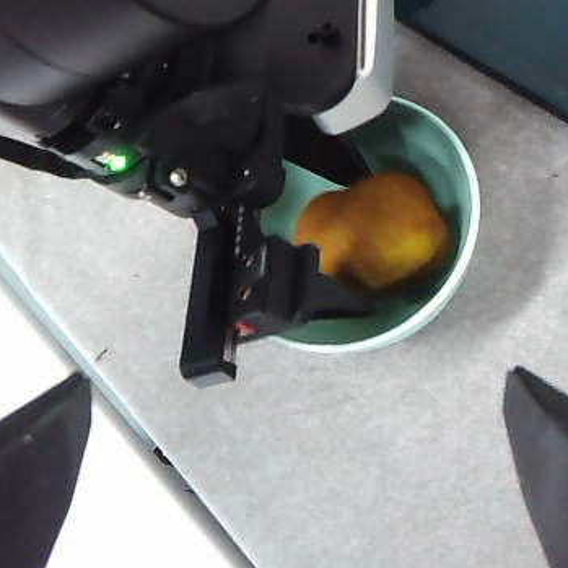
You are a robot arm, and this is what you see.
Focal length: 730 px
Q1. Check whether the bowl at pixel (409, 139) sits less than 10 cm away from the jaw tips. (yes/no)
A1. No

